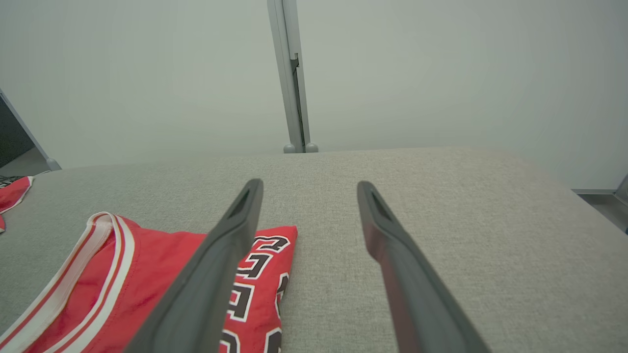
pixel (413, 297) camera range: 6.2 centimetres
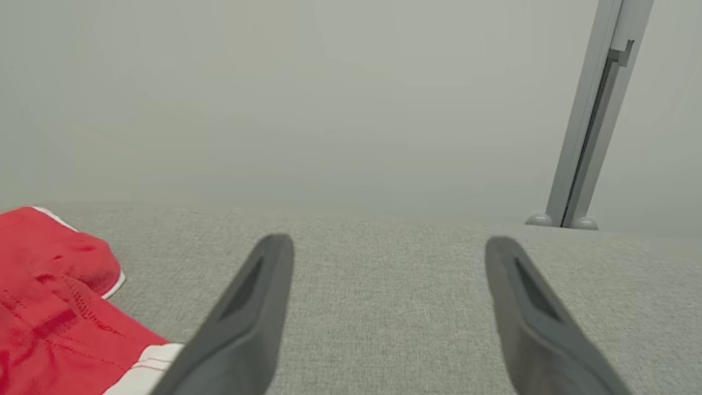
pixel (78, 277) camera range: 31.9 centimetres
